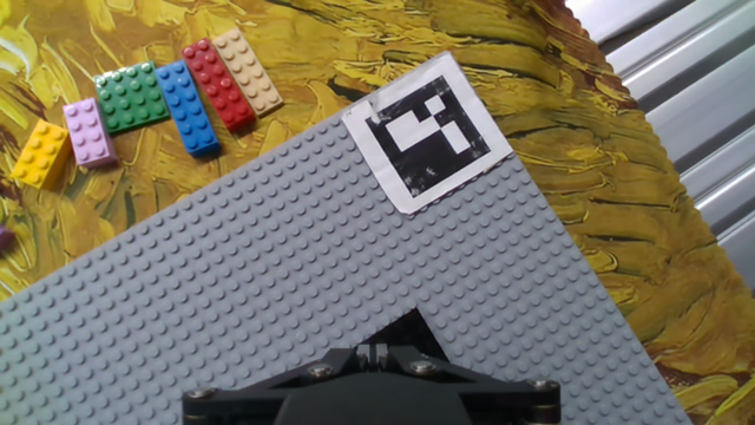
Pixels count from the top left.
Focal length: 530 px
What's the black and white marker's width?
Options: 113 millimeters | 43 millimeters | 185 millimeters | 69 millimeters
69 millimeters
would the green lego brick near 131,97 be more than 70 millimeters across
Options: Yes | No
No
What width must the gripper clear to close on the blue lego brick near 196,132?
15 millimeters
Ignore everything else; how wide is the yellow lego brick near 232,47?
16 millimeters
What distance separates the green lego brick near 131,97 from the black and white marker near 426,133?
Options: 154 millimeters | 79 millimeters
154 millimeters
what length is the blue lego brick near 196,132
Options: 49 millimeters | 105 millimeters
49 millimeters
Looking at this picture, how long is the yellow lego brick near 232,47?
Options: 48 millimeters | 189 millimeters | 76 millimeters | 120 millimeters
48 millimeters
